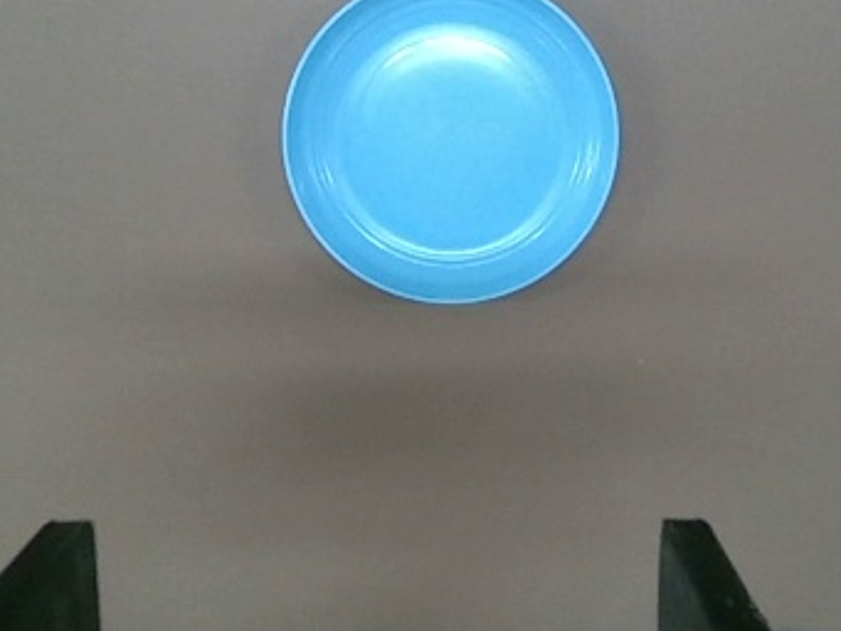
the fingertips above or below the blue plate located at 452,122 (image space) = below
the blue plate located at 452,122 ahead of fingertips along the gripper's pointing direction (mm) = 421
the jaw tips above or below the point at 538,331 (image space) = below
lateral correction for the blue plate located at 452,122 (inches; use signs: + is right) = 0.6
